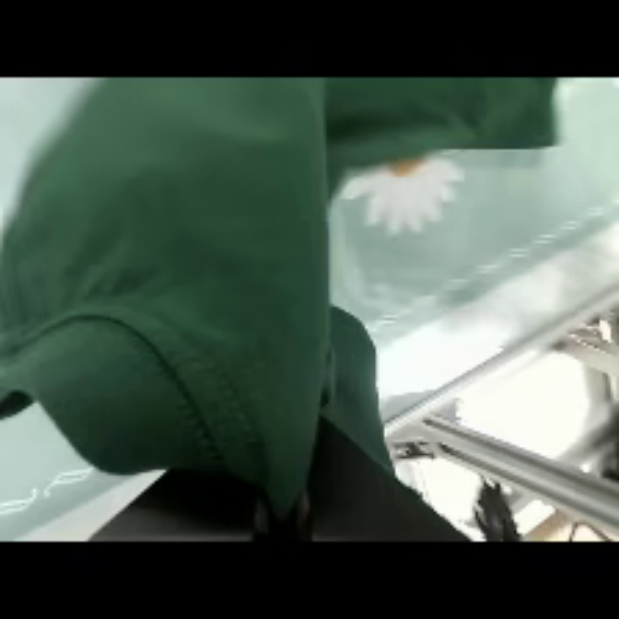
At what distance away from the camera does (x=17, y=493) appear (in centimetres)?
36.4

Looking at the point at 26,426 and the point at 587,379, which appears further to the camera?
the point at 587,379

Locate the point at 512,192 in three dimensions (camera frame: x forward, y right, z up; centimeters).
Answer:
(53.3, 18.0, 10.3)

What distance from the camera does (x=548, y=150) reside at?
550 millimetres

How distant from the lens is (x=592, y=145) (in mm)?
575

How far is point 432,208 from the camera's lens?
49.4cm

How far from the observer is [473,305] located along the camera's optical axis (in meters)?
0.522

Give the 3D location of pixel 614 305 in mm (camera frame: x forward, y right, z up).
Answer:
(588, 289, 13)

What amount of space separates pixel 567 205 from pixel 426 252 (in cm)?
16.1

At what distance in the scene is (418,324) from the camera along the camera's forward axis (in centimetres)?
49.6

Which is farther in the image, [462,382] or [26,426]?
[462,382]

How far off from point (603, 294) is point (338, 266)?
0.281 m

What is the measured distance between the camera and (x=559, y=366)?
1.897 ft

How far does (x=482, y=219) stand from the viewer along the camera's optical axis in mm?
519

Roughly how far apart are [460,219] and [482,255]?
0.036 meters

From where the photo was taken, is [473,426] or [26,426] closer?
[26,426]

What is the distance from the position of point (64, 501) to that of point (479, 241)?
1.154 feet

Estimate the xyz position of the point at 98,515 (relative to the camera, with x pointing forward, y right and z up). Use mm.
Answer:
(392, -113, -116)

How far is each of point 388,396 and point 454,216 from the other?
14.6 cm

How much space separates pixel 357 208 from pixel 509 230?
0.492ft

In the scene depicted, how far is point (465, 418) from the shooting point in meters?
0.531
